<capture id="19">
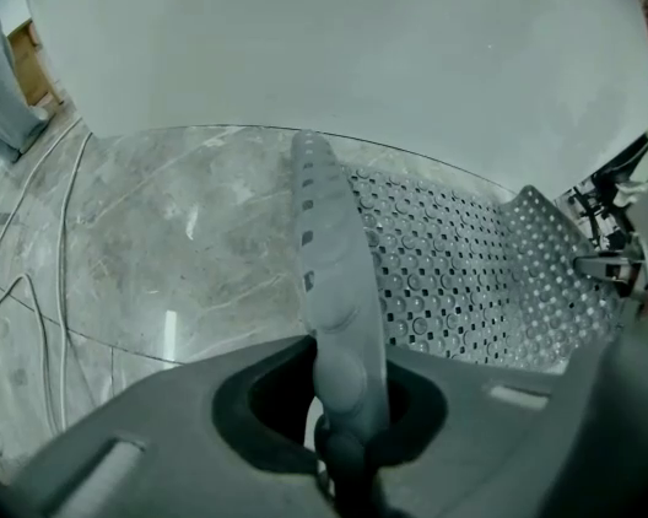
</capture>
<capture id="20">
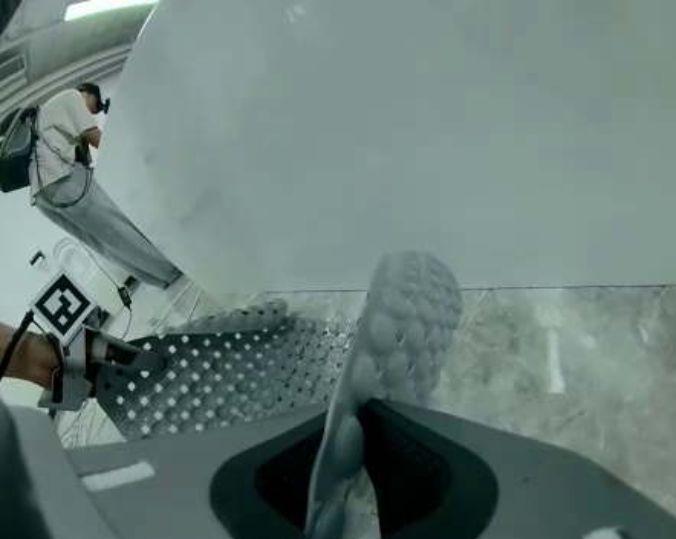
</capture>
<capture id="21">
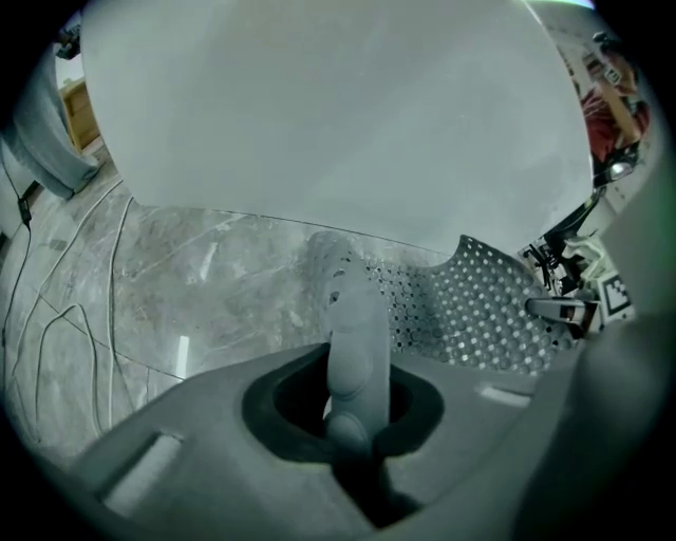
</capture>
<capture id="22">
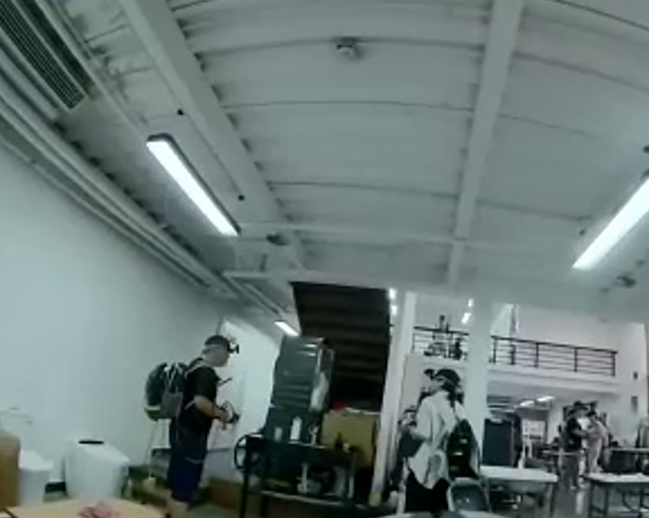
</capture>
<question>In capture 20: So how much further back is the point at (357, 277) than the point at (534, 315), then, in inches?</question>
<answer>Roughly 7.1 in.</answer>
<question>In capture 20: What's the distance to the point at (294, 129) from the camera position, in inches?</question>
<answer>Roughly 10.8 in.</answer>
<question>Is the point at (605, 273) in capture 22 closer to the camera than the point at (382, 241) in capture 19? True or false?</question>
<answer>False.</answer>
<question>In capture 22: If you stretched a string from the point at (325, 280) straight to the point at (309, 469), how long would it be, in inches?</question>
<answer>Roughly 77.7 in.</answer>
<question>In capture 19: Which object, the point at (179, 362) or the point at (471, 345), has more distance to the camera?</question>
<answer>The point at (471, 345).</answer>
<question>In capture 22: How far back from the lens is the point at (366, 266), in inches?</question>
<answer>Roughly 140.3 in.</answer>
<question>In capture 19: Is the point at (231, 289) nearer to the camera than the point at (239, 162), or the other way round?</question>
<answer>The point at (231, 289).</answer>
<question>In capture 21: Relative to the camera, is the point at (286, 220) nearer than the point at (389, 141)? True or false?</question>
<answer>False.</answer>
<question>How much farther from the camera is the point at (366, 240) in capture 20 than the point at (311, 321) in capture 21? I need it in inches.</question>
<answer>3.6 in.</answer>
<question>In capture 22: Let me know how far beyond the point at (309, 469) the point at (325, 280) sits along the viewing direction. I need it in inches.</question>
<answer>Roughly 30.0 in.</answer>
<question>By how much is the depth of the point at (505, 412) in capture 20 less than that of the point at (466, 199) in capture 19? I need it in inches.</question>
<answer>4.3 in.</answer>
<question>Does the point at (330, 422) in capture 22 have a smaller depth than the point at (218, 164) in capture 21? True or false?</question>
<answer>False.</answer>
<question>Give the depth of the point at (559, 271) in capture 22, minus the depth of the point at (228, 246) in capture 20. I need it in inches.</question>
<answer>91.9 in.</answer>
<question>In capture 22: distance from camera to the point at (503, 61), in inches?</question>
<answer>Roughly 56.3 in.</answer>
